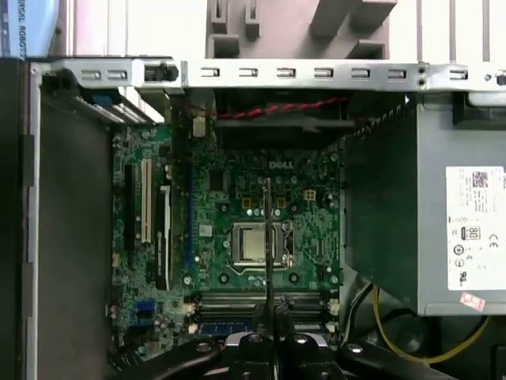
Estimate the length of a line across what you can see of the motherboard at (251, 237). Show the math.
True span: about 24.1 cm
Edges: (113, 236), (338, 239)
Span in pixels = sqrt((338 - 113)^2 + (239 - 236)^2) = 225 px
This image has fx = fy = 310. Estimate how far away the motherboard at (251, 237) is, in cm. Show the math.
Depth = focal length * true span / span in pixels = 310 * 24.1 / 225 = 33.2 cm
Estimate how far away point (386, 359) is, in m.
0.10
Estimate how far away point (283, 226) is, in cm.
33.5
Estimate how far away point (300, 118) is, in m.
0.20
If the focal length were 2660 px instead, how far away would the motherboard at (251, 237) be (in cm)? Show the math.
Depth = focal length * true span / span in pixels = 2660 * 24.1 / 225 = 284.9 cm
